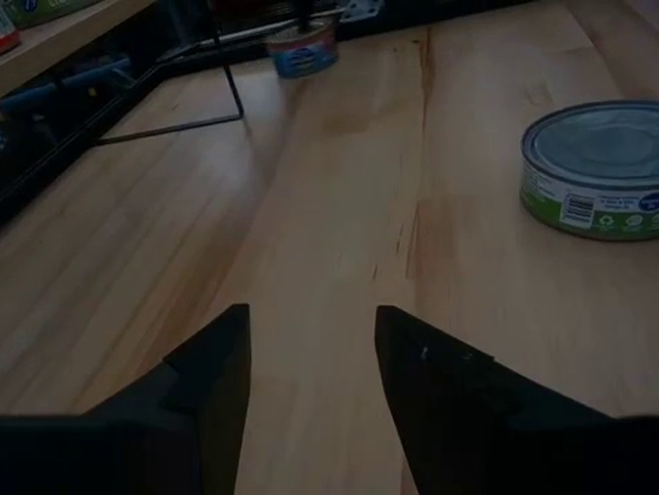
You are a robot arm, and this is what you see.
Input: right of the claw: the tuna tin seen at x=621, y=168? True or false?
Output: true
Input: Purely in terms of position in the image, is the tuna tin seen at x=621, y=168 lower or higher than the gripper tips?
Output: higher
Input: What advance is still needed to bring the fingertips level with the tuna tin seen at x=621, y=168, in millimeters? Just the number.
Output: 108
